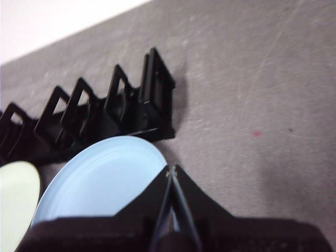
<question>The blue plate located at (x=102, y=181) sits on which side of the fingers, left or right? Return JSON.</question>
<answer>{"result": "left"}</answer>
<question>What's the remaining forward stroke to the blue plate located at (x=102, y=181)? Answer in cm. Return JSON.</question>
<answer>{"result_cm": 18.3}</answer>
